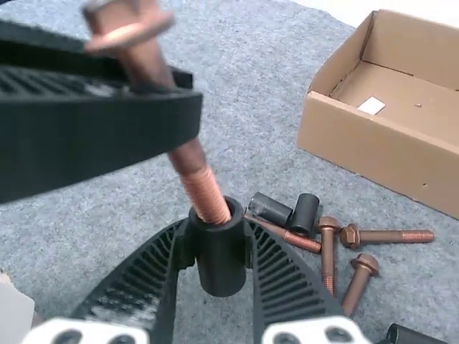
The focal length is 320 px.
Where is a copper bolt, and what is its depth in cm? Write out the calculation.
Position in the image: (353, 236)
Endpoints: (340, 236), (434, 236)
Apparent size = 434 - 340 = 94 px
Physical size: about 7.7 cm
Distance from the camera = focal length * physical size / apparent size = 320 * 7.7 / 94 = 26.2 cm
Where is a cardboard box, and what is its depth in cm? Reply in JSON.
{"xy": [368, 118], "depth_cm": 25.8}
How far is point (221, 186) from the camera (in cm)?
29.8
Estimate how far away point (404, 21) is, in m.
0.363
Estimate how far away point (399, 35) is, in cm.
37.5
